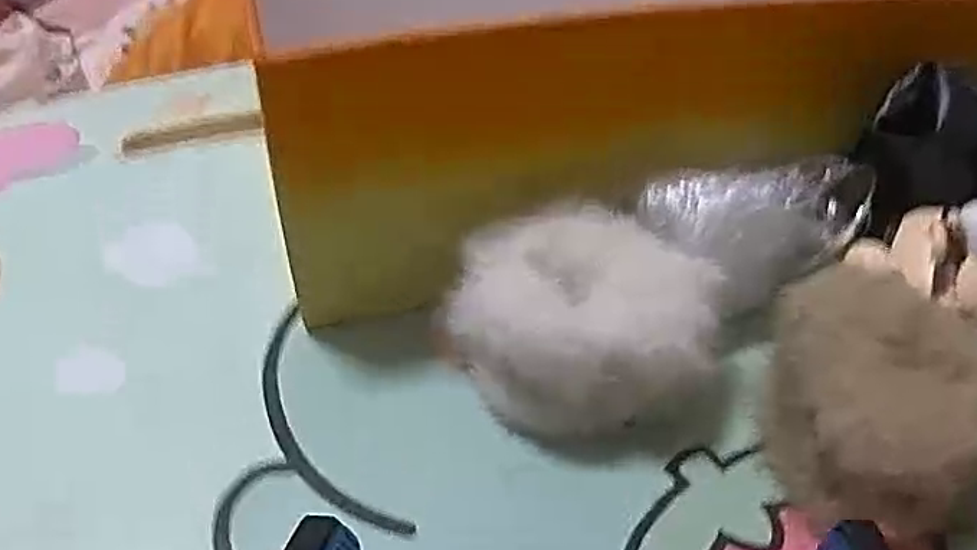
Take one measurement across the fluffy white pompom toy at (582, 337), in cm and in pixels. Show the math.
Real span ≈ 4.7 cm
Edge pixels: (582, 205), (582, 438)
Apparent span = 438 − 205 = 233 px
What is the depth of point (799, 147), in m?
0.21
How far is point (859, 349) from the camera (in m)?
0.16
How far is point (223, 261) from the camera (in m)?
0.21
